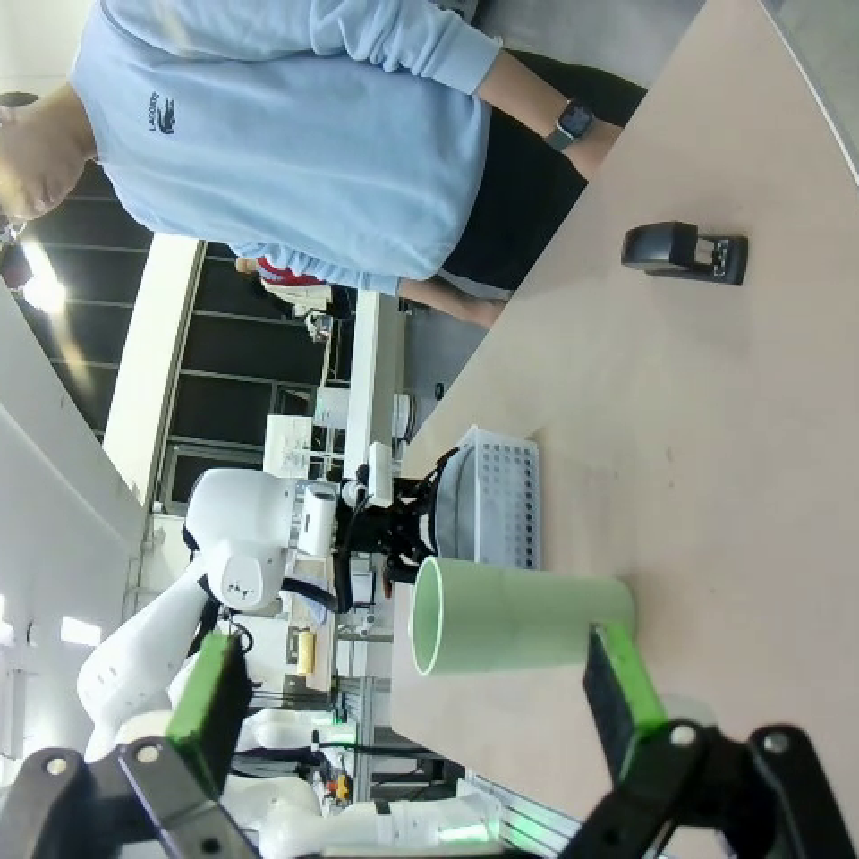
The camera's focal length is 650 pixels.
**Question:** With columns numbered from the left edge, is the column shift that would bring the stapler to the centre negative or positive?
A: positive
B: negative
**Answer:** B

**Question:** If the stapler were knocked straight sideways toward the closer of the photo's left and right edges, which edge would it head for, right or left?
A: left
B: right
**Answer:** B

